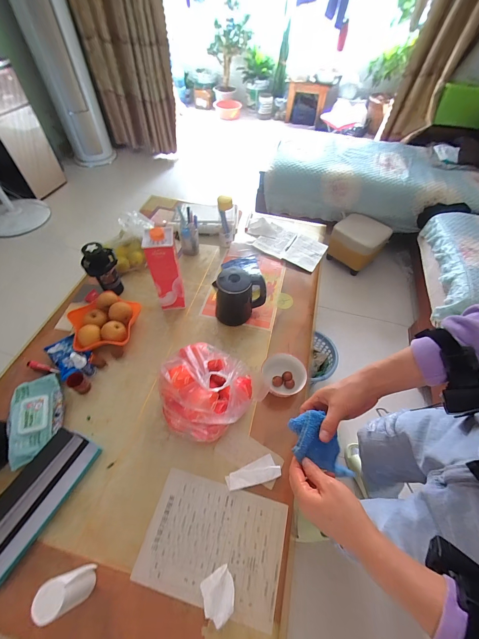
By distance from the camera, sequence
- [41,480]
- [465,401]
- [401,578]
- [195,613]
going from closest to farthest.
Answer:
[401,578], [465,401], [195,613], [41,480]

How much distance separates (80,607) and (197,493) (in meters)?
0.288

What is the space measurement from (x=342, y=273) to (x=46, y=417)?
1.749 metres

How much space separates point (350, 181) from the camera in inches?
68.36

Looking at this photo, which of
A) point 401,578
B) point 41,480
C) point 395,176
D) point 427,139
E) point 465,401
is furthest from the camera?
point 427,139

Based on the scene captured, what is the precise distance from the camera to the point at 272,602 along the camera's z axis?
1.774 ft

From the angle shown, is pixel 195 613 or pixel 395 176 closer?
pixel 195 613

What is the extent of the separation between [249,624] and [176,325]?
0.744 m

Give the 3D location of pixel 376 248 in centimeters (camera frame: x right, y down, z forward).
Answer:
(93.2, -48.5, 180.8)

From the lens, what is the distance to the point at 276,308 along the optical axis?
3.260ft

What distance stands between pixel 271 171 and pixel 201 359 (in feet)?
5.375

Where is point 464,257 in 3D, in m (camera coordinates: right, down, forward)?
(1.082, -0.300, 1.276)

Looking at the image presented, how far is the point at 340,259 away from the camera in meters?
1.813

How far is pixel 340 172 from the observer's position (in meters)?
1.764

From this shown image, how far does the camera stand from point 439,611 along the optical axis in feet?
0.776

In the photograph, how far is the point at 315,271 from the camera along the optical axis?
1.129 meters

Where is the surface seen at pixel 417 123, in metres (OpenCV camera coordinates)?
(1.392, -1.540, 2.083)

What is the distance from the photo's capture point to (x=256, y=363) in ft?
2.803

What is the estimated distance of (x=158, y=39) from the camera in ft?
6.440

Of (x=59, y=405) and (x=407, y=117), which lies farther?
(x=407, y=117)

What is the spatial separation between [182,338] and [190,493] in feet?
1.450

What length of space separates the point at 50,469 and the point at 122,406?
0.205 metres
